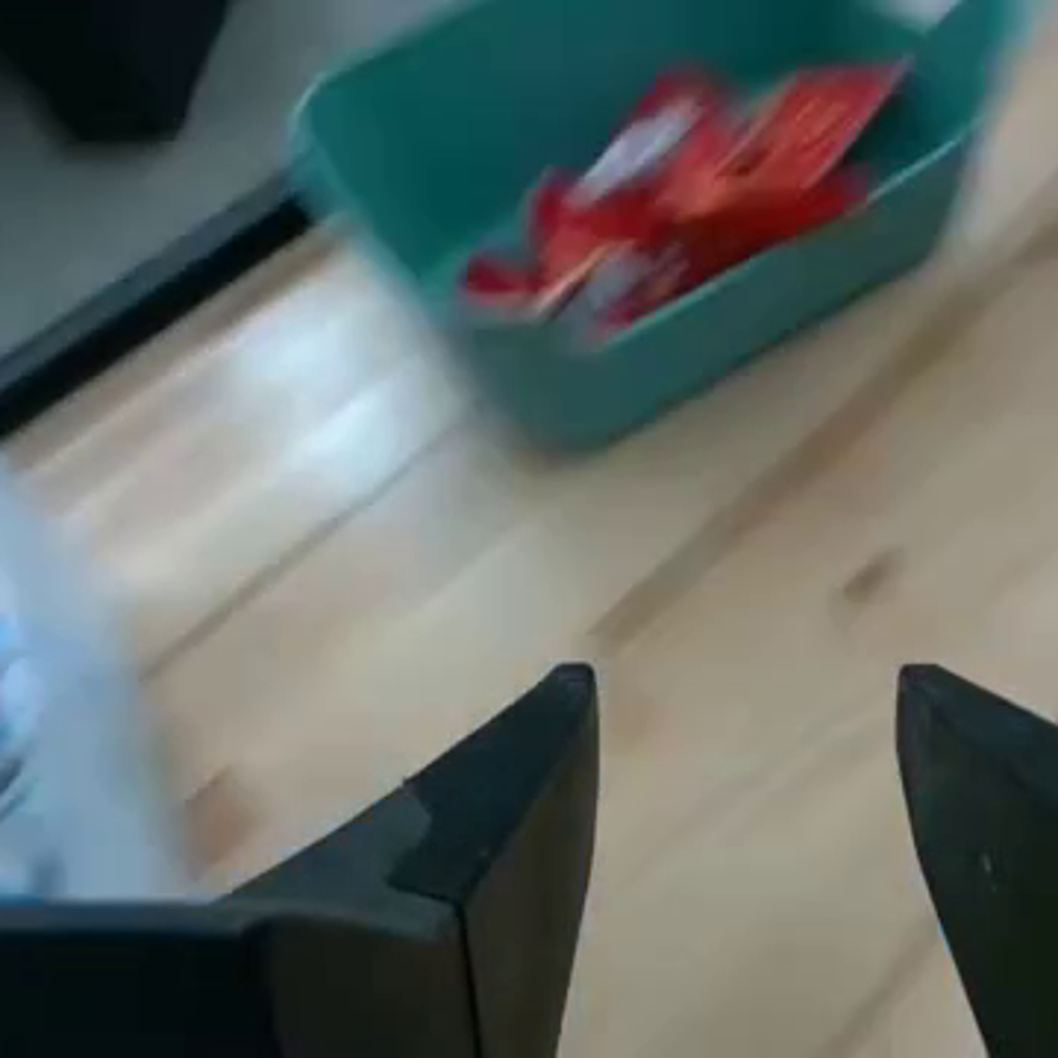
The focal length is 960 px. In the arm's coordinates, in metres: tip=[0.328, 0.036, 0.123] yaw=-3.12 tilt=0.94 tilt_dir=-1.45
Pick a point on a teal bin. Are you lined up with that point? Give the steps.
Teal bin: pixel (495, 98)
Spot straight below the gripper: (783, 934)
Error right in the picture: about -0.082 m
Error up in the picture: about 0.271 m
Picture right, in the arm's axes = (cos(yaw), sin(yaw)) = (cos(-3.12), sin(-3.12)) = (-1.000, -0.022)
Picture up, in the arm's axes = (-sin(yaw), cos(yaw)) = (0.022, -1.000)
Move = error right * picture right + error up * picture up = -0.082 * (-1.000, -0.022) + 0.271 * (0.022, -1.000) = (0.088, -0.269) m
Goal = tip + move = (0.328, 0.036) + (0.088, -0.269) = (0.416, -0.233) m
Length of the move = sqrt(0.088^2 + (-0.269)^2) = 0.283 m
Lined up (within 0.02 m)? 0.283 >= 0.02, so no
